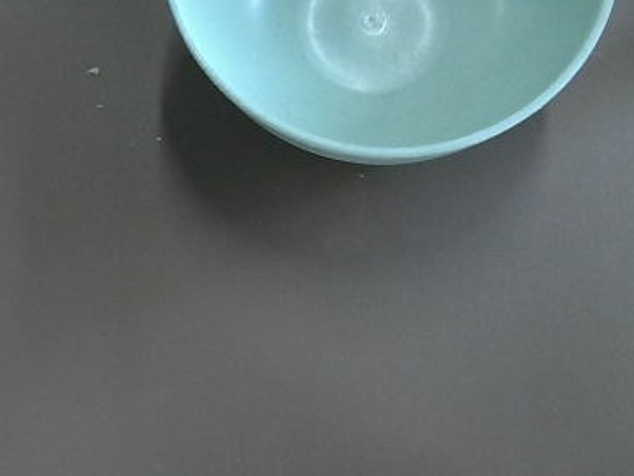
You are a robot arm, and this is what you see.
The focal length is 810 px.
depth from camera for the spot at <380, 230>
In inches, please. Tell me briefly. From where the picture was taken, the spot at <380, 230> is about 11.3 inches away.
How far does the camera sit from the spot at <132, 169>? In inches, please. Tell me briefly. The distance between the lens and the spot at <132, 169> is 11.5 inches.
Tell me how far into the scene the spot at <276, 81> sits, measured from the camera. In inches, please. Tell me briefly. The distance between the lens and the spot at <276, 81> is 10.9 inches.
Report the depth value at the spot at <434, 459>. In inches, please. Tell me briefly. Along the camera's viewing axis, the spot at <434, 459> is 10.7 inches out.
Say the depth of the spot at <260, 148>. In inches, please. Tell me briefly. The estimated depth of the spot at <260, 148> from the camera is 11.6 inches.
What's the camera's distance to the spot at <9, 32>? In inches, please. Tell me briefly. The spot at <9, 32> lies at roughly 11.8 inches from the camera.
